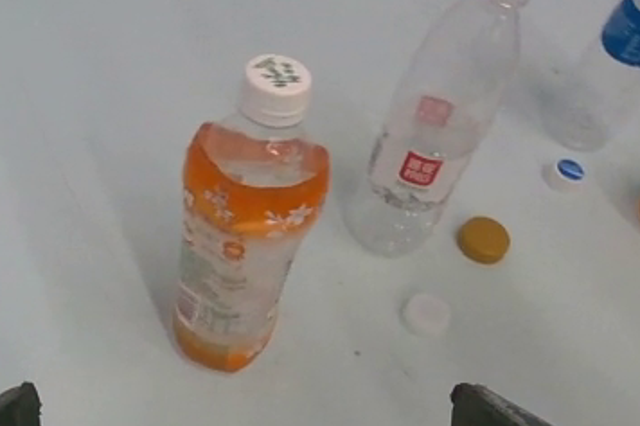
Measured at the fingertips, my distance to the small white cap located at (275, 87) is 0.18 m.
